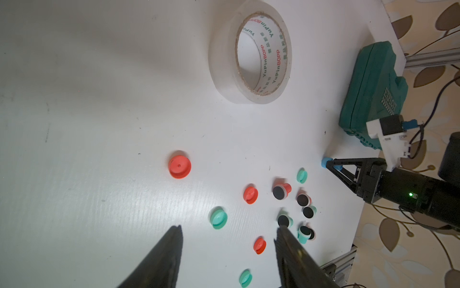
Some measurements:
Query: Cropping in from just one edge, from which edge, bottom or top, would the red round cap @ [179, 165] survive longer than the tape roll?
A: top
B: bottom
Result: A
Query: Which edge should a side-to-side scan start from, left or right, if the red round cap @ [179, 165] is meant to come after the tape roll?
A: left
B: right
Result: B
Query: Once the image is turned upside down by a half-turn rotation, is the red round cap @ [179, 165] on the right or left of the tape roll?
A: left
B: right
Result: B
